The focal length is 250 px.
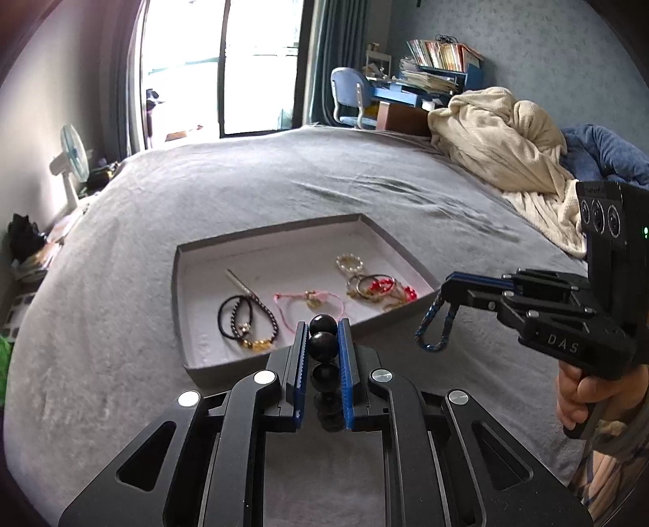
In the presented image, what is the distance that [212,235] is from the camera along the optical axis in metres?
0.372

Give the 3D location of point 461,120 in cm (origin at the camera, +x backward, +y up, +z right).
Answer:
(-91.1, 70.6, 65.8)

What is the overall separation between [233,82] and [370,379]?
283.9 cm

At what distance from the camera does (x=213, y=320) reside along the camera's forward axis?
0.816 feet

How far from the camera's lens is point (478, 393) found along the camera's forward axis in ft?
0.680

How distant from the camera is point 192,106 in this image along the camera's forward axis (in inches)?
80.52

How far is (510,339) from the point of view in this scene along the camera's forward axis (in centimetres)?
26.5

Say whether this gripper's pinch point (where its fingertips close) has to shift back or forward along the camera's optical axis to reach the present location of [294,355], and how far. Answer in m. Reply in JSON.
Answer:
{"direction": "back", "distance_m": 0.037}

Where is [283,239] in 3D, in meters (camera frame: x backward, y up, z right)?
(-0.364, 0.041, -0.060)

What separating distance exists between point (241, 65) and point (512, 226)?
8.797 feet

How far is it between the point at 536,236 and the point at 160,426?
0.901 metres

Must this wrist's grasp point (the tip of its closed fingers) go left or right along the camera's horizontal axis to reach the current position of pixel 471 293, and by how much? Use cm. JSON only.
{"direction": "right", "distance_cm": 9.8}

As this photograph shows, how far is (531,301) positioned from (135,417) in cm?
31.8

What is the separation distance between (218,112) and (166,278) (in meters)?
2.528

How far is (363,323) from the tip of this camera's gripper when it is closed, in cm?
10.9

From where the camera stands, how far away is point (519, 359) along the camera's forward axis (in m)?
0.239

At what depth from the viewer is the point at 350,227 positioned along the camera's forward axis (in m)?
0.407

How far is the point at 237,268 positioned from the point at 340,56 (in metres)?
2.426

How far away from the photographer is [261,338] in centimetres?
24.0

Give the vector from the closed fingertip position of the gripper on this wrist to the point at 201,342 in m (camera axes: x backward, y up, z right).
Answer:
(-0.093, -0.041, -0.124)

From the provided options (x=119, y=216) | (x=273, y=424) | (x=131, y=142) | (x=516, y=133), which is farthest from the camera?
(x=131, y=142)

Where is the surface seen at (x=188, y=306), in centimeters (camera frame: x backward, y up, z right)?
(-25.5, -4.5, -15.7)

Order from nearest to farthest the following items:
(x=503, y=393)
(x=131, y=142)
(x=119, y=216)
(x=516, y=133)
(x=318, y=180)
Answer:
(x=503, y=393) < (x=119, y=216) < (x=318, y=180) < (x=516, y=133) < (x=131, y=142)

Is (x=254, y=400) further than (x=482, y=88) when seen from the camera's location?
No

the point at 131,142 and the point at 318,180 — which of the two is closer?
the point at 318,180

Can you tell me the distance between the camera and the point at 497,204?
720mm
